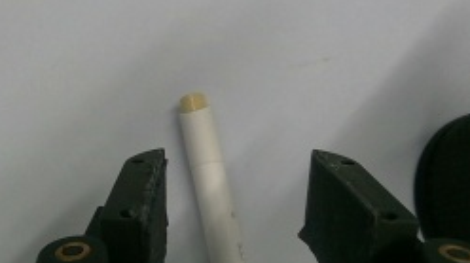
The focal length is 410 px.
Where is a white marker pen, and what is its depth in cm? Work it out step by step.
Pixel: (218, 212)
Endpoints: (206, 243), (239, 235)
Size in pixels = sqrt((239 - 206)^2 + (243 - 235)^2) = 34 px
True size ≈ 1.2 cm
Distance from the camera = focal length * true size / size in pixels = 410 * 1.2 / 34 = 14.5 cm
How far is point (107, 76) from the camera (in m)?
0.170
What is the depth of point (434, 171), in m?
0.163
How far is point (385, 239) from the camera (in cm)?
7.2
